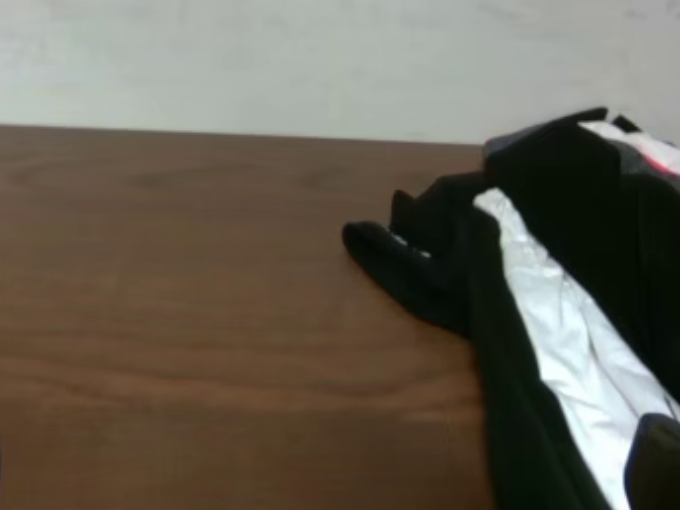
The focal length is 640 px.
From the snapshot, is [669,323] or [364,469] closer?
[364,469]

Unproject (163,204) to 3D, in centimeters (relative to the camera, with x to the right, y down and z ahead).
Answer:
(-13.6, -3.9, 48.6)

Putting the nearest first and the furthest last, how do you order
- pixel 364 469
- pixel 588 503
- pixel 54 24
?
pixel 588 503 → pixel 364 469 → pixel 54 24

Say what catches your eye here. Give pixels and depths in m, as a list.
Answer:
- clothes (677,269): 0.391 m

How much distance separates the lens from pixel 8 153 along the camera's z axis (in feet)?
1.774

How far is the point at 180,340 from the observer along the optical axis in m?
0.360

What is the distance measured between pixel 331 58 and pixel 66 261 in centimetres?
29.7

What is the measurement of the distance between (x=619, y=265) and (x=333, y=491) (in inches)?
8.92

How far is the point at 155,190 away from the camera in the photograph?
50.3 centimetres

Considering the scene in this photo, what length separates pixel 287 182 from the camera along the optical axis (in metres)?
0.527

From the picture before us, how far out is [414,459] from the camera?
304 mm

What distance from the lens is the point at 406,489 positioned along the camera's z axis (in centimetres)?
29.0

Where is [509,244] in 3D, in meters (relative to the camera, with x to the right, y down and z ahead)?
(0.108, -0.007, 0.418)

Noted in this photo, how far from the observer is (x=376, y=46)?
1.867ft

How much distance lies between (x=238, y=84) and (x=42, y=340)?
12.66 inches

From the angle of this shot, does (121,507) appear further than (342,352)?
No

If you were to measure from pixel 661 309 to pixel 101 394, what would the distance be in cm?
30.6

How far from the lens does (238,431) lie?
309 mm
